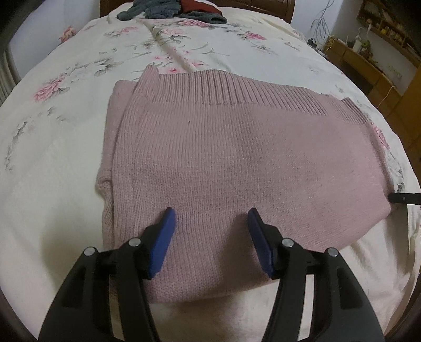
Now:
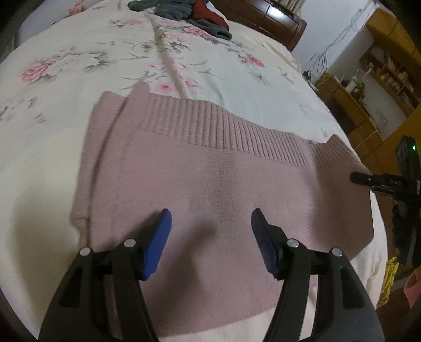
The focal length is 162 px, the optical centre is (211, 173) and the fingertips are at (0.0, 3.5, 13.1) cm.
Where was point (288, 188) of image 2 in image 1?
[311, 132]
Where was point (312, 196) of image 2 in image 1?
[338, 140]
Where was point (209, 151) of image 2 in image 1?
[224, 107]
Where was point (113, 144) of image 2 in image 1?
[131, 116]
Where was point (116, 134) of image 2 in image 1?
[132, 108]
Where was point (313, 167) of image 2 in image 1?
[334, 116]
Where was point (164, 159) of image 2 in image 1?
[182, 119]
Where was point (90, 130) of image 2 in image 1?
[109, 113]
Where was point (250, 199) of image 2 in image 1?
[275, 141]
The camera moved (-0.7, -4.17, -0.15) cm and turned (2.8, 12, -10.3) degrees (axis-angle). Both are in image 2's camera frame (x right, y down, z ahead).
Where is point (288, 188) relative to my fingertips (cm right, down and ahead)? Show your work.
Match in image 1: (311, 132)
Lens distortion: too large to triangulate
Depth by eye ~ 20.1 cm
Right of the camera ~ 10.4 cm
Down from the camera ~ 1.9 cm
From the fingertips = (right, down, depth) - fingertips = (10.4, 1.9, 20.1) - (0.0, 3.5, 13.1) = (10.4, -1.6, 7.0) cm
Would closing now pinch that exact spot? no
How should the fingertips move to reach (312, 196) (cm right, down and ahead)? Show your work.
Match in image 1: (338, 140)
Lens distortion: too large to triangulate
Depth by eye ~ 21.4 cm
Right of the camera ~ 15.7 cm
Down from the camera ~ 3.5 cm
From the fingertips = (right, down, depth) - fingertips = (15.7, 3.5, 21.4) - (0.0, 3.5, 13.1) = (15.7, 0.0, 8.3) cm
Would closing now pinch that exact spot? no
